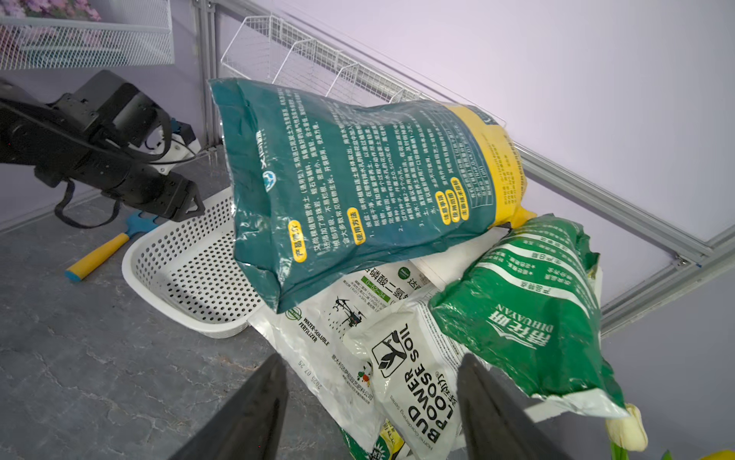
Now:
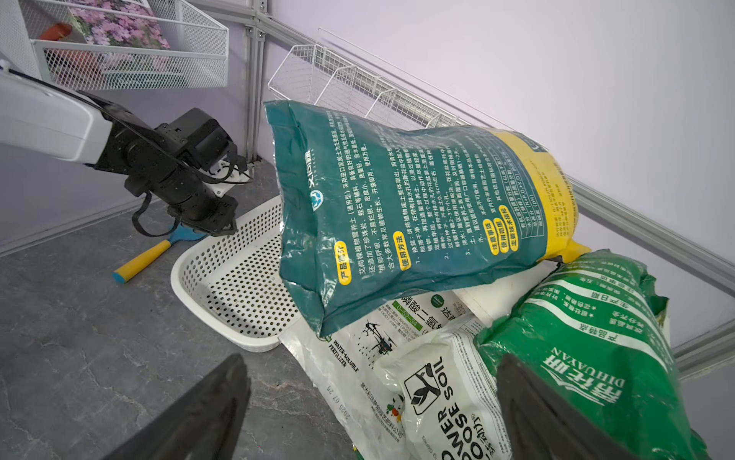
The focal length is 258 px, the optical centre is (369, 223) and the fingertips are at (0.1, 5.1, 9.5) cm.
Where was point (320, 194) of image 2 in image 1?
[272, 174]
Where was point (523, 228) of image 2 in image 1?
[473, 198]
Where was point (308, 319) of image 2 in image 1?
[264, 297]
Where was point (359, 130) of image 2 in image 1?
[311, 107]
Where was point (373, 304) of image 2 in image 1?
[331, 278]
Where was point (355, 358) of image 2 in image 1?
[325, 333]
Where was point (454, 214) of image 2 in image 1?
[408, 188]
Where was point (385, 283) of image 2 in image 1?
[341, 258]
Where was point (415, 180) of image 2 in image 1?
[368, 157]
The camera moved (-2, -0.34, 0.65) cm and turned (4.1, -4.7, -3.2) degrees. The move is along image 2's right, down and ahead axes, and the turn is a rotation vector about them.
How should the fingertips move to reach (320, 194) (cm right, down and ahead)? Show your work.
In image 1: (272, 174)
Lens distortion: small
With the camera's turn undone = (272, 174) rotated by (-4.1, 4.7, 3.2) degrees = (299, 189)
Parallax in x = 299 - 320 = -21 px
Pixels from centre = 299 - 369 = -70 px
Depth = (focal length · move right - pixels from centre · move ahead) / parallax = (258 · (-2) - (-70) · 0.65) / (-21) = (-516 - (-45.5)) / (-21) = -470.5 / (-21) = 22.4 cm
Right of the camera = (x - centre x) · depth / focal length = (320 - 369) · 22.4 / 258 = -4.3 cm
Down from the camera = (y - centre y) · depth / focal length = (194 - 223) · 22.4 / 258 = -2.5 cm
Offset = (right, down, depth) - fingertips = (-4.3, -2.5, 22.4) - (0.1, 5.1, 9.5) = (-4.4, -7.6, 12.9) cm
Between the fingers? no
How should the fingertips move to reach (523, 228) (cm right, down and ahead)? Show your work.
In image 1: (473, 198)
Lens distortion: small
With the camera's turn undone = (473, 198) rotated by (-4.1, 4.7, 3.2) degrees = (499, 223)
Parallax in x = 499 - 523 = -24 px
Pixels from centre = 499 - 369 = 130 px
Depth = (focal length · move right - pixels from centre · move ahead) / parallax = (258 · (-2) - 130 · 0.65) / (-24) = (-516 - 84.5) / (-24) = -600.5 / (-24) = 25.0 cm
Right of the camera = (x - centre x) · depth / focal length = (523 - 369) · 25.0 / 258 = 14.9 cm
Down from the camera = (y - centre y) · depth / focal length = (228 - 223) · 25.0 / 258 = 0.5 cm
Offset = (right, down, depth) - fingertips = (14.9, 0.5, 25.0) - (0.1, 5.1, 9.5) = (14.8, -4.6, 15.5) cm
Between the fingers? no
